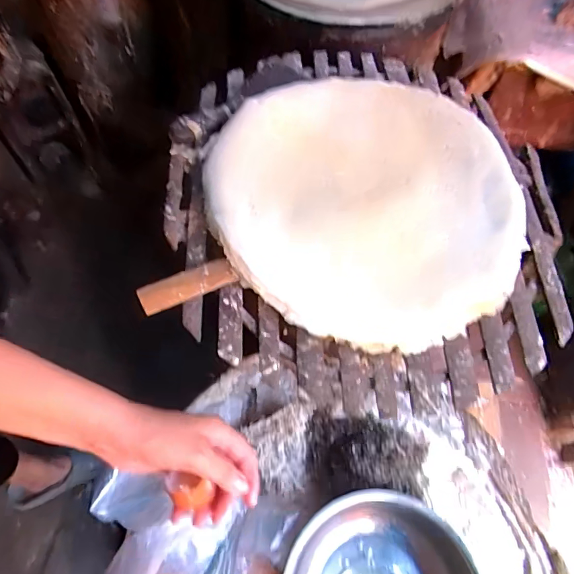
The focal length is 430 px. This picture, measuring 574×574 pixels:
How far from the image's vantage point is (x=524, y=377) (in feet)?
4.137

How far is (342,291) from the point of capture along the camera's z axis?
0.438m

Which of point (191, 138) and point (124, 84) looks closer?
point (191, 138)

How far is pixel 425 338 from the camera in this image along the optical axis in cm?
42.8

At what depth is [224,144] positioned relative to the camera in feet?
1.621

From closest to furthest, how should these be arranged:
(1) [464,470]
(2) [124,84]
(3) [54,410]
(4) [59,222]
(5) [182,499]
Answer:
(3) [54,410]
(5) [182,499]
(1) [464,470]
(2) [124,84]
(4) [59,222]

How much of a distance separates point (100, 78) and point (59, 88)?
0.529 feet

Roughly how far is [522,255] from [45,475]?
106.7 cm

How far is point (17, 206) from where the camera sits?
1422 millimetres

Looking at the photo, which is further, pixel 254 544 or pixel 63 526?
pixel 63 526

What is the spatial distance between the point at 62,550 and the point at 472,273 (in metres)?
1.095

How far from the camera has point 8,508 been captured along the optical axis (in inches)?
39.82

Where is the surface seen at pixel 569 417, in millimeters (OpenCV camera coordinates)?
(742, 343, 1120)

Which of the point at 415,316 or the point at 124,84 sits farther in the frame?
the point at 124,84

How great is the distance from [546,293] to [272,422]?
34.7 centimetres

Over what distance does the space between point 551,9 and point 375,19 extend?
0.617 m

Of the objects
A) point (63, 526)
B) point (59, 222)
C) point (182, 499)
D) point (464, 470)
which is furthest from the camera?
point (59, 222)

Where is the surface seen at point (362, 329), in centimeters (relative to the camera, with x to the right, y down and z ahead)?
(7.5, 4.2, 42.3)

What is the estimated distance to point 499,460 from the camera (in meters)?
0.538

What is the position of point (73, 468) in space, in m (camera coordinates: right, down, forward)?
(-0.525, 0.447, 1.049)

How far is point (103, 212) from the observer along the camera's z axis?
1520 millimetres

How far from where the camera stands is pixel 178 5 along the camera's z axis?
1.081m

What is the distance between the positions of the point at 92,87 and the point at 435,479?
4.497 feet
